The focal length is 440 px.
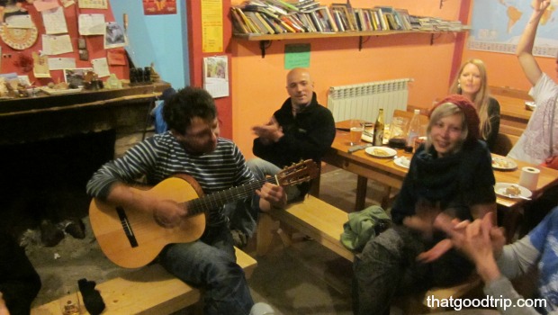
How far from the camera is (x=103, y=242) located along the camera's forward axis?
1761mm

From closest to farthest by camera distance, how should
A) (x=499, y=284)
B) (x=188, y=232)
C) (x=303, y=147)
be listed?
1. (x=499, y=284)
2. (x=188, y=232)
3. (x=303, y=147)

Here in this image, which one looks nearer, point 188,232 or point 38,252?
point 188,232

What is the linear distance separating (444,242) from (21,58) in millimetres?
2557

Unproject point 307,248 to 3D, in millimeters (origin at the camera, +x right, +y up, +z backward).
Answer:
(185, -595, -2867)

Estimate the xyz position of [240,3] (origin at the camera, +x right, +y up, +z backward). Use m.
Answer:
(-0.29, 1.16, -3.30)

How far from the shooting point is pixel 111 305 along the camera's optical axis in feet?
5.35

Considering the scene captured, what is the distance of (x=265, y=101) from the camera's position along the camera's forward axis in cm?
366

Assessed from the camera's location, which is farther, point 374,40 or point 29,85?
point 374,40

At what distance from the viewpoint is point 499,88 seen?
4.45m

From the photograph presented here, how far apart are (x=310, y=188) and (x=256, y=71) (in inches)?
47.6

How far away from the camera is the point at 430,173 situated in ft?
6.17

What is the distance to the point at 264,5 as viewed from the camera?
3.26 metres

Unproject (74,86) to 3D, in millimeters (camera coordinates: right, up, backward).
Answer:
(-1271, 439, -2732)

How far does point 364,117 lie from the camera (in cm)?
427

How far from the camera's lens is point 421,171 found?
191cm

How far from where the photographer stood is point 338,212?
95.1 inches

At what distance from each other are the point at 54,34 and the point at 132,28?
1.61 ft

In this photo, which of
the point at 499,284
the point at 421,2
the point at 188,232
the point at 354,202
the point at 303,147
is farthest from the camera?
the point at 421,2

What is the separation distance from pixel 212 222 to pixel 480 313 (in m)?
1.09

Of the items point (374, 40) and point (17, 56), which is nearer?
point (17, 56)

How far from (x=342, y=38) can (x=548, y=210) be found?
7.35 feet

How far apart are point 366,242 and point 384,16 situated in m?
2.70
